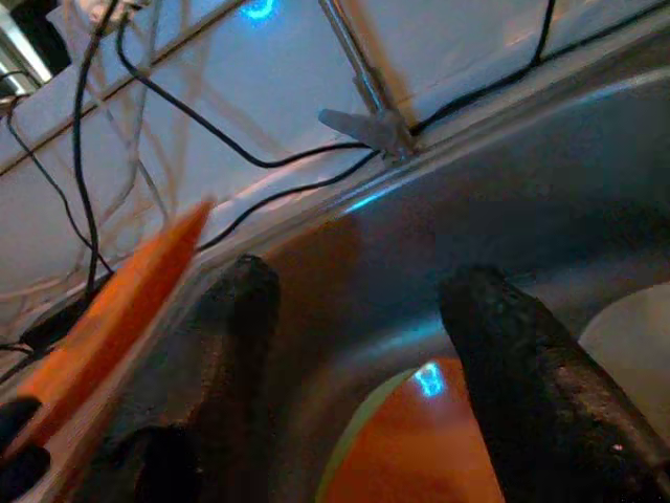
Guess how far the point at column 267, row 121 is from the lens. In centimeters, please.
44.6 cm
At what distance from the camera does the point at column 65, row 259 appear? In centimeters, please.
53.7 cm
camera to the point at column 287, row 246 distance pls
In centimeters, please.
41.1 cm
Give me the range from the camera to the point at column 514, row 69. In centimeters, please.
40.8 cm
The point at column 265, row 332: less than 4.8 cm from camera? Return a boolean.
false
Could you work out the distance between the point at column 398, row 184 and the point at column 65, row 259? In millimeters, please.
443 mm
